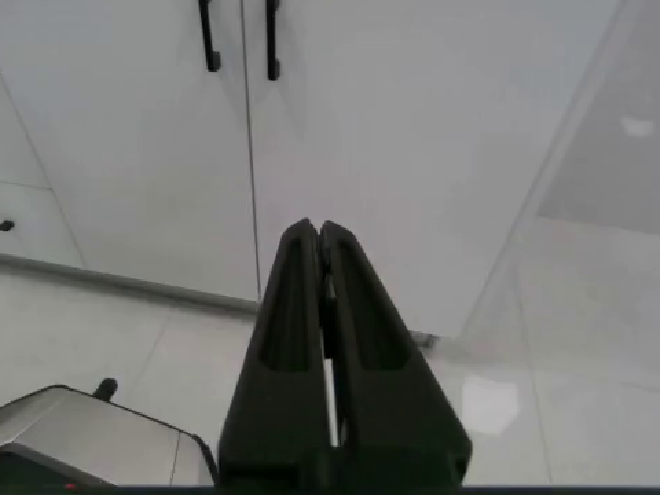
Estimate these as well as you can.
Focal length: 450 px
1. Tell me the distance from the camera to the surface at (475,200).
643 millimeters
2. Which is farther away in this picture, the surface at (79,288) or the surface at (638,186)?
the surface at (638,186)
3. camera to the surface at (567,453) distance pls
810 millimeters
